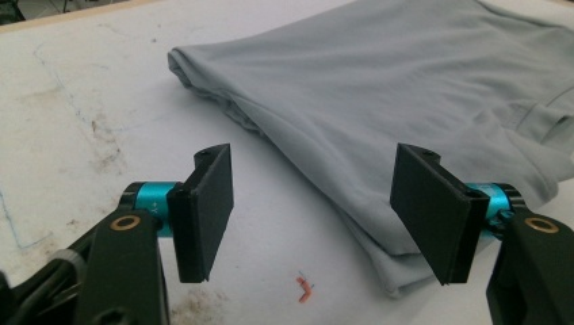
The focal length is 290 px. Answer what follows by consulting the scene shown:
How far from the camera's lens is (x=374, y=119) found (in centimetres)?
20.7

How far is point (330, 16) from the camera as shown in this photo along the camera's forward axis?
0.312m

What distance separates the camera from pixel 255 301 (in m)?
0.129

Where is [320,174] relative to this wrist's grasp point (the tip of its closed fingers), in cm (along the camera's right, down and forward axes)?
(0.8, 0.0, 4.8)

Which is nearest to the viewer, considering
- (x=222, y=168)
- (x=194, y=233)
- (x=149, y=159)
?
(x=194, y=233)

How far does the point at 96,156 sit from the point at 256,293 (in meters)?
0.131

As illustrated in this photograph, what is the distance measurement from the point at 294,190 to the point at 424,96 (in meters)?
0.134

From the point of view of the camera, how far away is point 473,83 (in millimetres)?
255

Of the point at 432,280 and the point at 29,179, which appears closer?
the point at 432,280

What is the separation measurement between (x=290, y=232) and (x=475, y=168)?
0.117 metres

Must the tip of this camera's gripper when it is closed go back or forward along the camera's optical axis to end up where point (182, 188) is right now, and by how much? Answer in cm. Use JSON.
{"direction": "back", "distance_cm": 3.7}

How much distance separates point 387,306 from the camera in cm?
13.1

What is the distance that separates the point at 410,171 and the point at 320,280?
0.235 feet

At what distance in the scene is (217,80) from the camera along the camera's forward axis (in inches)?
7.89

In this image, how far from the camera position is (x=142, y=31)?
29.8 centimetres

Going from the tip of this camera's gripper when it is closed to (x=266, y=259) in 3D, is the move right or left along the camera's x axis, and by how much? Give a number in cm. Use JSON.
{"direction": "left", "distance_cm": 2.0}

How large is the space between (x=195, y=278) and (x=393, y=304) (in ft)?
0.322

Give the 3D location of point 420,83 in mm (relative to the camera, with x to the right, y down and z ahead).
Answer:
(110, -64, 238)

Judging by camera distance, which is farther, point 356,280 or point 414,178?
point 356,280

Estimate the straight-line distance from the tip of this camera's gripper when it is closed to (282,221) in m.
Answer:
0.053

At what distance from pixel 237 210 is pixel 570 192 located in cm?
21.0

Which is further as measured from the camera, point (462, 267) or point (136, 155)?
point (136, 155)

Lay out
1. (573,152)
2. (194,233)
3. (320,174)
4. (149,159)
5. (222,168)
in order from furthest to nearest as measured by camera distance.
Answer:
1. (573,152)
2. (149,159)
3. (320,174)
4. (222,168)
5. (194,233)

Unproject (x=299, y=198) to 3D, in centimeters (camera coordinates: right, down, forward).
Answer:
(0.8, 2.1, 16.9)

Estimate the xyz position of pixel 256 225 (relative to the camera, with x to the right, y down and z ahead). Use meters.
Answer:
(-0.015, 0.034, 0.155)

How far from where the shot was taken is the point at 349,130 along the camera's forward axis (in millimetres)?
191

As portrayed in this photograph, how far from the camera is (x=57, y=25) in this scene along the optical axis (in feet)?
0.974
